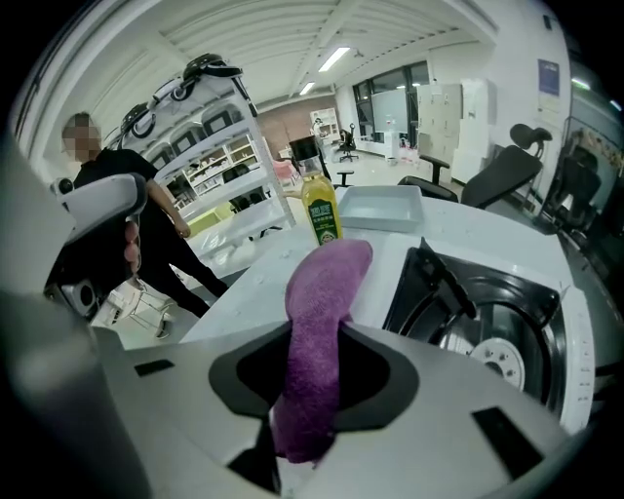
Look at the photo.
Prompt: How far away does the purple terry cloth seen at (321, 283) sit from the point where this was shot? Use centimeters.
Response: 9.7 centimeters.

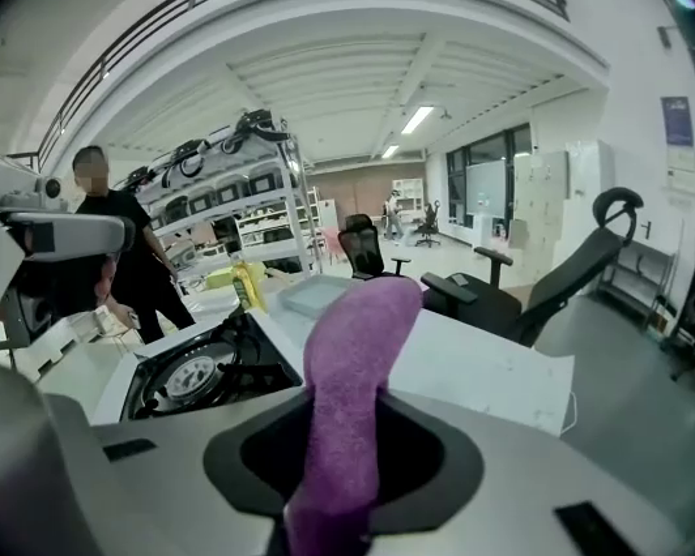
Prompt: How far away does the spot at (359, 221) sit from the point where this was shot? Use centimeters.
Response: 208.4 centimeters.

